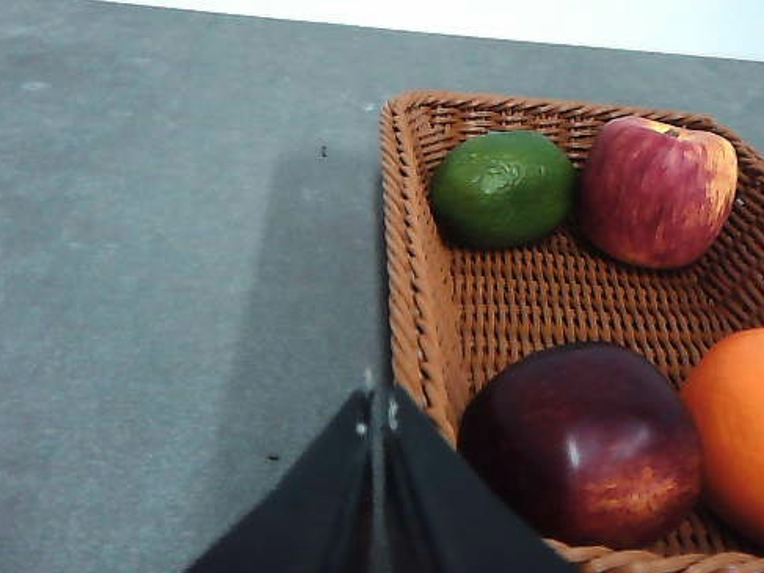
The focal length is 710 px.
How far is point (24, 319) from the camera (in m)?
0.307
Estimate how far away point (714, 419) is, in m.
0.220
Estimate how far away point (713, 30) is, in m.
0.721
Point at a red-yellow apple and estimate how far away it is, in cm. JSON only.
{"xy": [656, 195], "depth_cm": 32.7}
